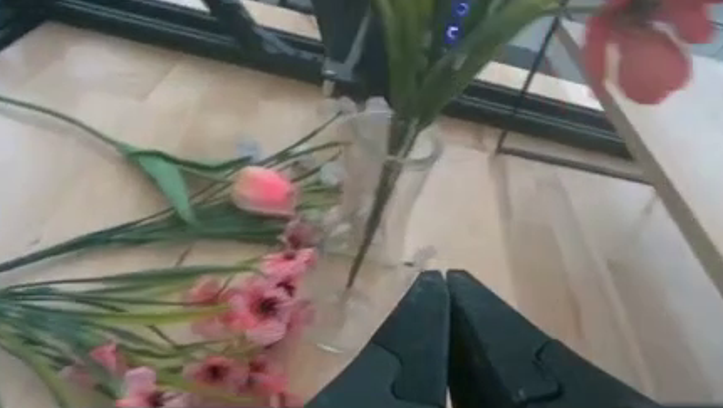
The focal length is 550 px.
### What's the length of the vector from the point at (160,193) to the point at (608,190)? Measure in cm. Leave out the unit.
43.0

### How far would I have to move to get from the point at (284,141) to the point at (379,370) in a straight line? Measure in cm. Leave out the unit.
44.2

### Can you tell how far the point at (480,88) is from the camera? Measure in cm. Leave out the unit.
62.6

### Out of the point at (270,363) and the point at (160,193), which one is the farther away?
point at (160,193)

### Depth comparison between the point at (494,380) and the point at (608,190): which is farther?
point at (608,190)

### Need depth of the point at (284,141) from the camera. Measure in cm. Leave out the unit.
49.5

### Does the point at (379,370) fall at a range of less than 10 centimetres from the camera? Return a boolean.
True

